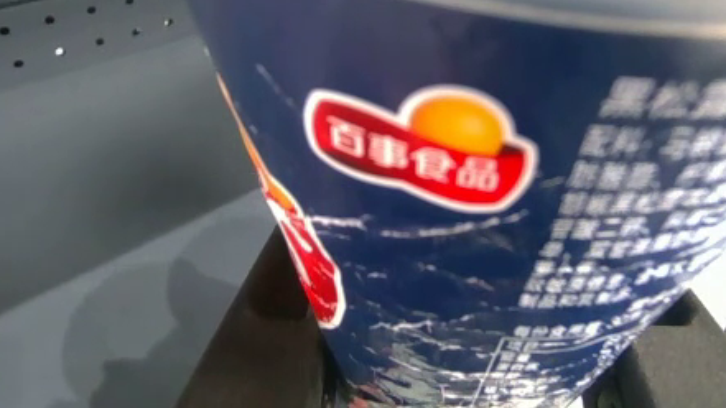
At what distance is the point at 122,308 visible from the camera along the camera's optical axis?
25.8 cm

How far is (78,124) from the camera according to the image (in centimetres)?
31.9

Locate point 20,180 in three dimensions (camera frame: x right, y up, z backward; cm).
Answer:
(-17.4, 1.2, -28.7)

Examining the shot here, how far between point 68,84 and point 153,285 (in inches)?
6.08

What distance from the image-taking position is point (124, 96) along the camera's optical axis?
34.1 centimetres

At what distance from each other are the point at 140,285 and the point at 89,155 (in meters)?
0.09

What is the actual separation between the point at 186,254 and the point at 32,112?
132 mm

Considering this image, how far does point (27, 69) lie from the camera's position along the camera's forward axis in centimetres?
33.9

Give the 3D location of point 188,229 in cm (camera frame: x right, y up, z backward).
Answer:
(-9.1, -1.3, -29.0)

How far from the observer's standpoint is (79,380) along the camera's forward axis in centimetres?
23.5

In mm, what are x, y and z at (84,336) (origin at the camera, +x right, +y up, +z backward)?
(-121, -58, -246)

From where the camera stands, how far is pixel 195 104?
349 millimetres

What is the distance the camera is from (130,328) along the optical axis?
0.25 metres

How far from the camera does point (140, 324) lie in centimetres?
25.5

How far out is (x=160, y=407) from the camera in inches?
9.28

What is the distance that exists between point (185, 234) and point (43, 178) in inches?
3.11

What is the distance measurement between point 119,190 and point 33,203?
0.04 metres
